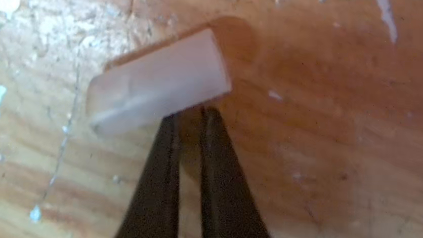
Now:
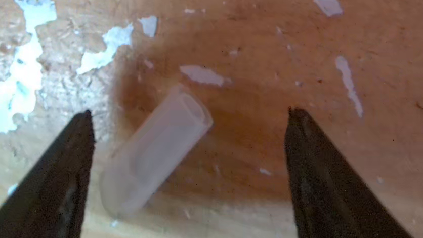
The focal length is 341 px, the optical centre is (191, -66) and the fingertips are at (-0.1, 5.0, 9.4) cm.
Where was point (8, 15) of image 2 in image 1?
out of view
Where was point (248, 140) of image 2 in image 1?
[258, 59]
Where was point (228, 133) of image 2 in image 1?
[235, 50]
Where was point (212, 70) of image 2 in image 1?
out of view
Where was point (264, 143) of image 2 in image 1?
[276, 63]
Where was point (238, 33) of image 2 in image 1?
out of view
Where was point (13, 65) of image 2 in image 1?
out of view
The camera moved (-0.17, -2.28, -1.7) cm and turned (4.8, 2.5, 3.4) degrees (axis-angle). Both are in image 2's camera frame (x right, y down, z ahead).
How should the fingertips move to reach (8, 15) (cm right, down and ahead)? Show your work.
Match in image 1: out of view, so can't triangulate
Estimated depth: about 11.4 cm
Right of the camera: about -6.1 cm
Down from the camera: about 2.5 cm
From the fingertips = (right, down, depth) - fingertips = (-6.1, 2.5, 11.4) - (-0.1, 5.0, 9.4) = (-6.0, -2.5, 2.0) cm
If I closed now, would that point be between the fingertips? no
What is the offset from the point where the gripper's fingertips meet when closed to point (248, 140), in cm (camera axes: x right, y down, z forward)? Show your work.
Match in image 1: (258, 59)
Lens distortion: small, but non-square pixels can throw off triangulation
Estimated depth: about 11.0 cm
Right of the camera: about 1.9 cm
Down from the camera: about 6.2 cm
From the fingertips = (right, down, depth) - fingertips = (1.9, 6.2, 11.0) - (-0.1, 5.0, 9.4) = (2.0, 1.2, 1.6) cm
If I closed now, would that point be between the fingertips? maybe
